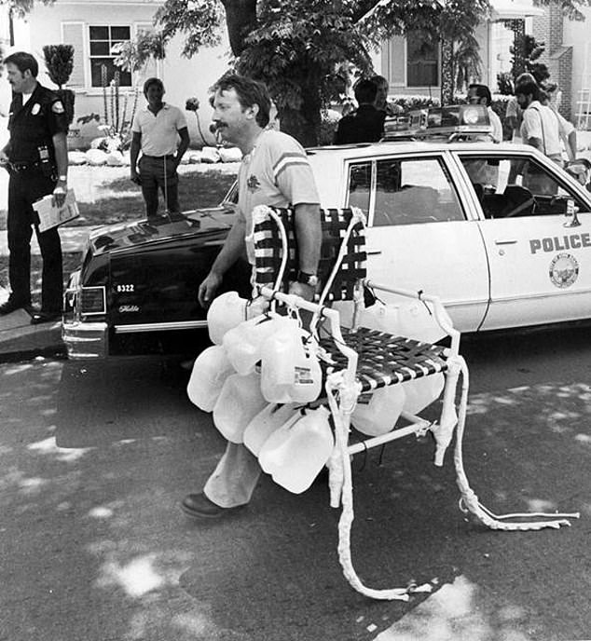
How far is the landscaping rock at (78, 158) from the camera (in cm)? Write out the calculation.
Edges: (68, 158), (87, 158)
True size ≈ 34.3 cm
Size in the image = 87 - 68 = 19 px
Focal length ≈ 950 px
Distance from the camera = focal length × true size / size in the image = 950 × 34.3 / 19 = 1715.0 cm
